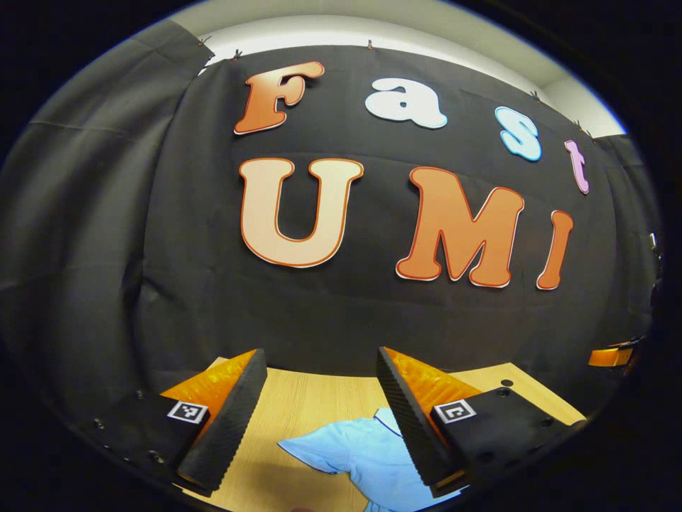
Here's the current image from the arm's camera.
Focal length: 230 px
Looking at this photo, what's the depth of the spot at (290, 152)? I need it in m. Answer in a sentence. Its depth is about 0.533 m.
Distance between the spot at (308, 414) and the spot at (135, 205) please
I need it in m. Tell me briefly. Close to 0.761 m.
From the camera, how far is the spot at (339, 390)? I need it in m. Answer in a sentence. It's about 0.545 m away.
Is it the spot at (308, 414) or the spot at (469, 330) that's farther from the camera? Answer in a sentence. It's the spot at (469, 330).
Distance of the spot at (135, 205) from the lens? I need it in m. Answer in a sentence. It's about 0.405 m away.
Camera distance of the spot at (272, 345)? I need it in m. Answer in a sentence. The depth is 0.595 m.
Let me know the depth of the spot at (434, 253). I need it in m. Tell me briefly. Roughly 0.524 m.
